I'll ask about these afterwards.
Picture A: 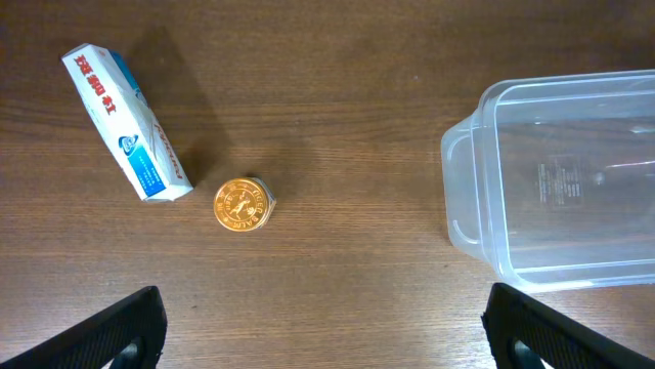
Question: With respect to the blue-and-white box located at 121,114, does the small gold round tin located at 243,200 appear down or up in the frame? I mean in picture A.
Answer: Down.

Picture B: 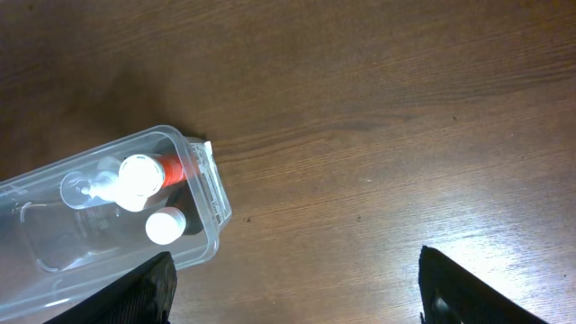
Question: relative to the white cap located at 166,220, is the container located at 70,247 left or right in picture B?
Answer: Left.

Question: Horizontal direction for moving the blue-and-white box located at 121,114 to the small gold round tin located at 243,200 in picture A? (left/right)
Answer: Right.

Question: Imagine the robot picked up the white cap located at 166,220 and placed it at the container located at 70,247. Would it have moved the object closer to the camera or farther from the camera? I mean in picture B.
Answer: Farther.

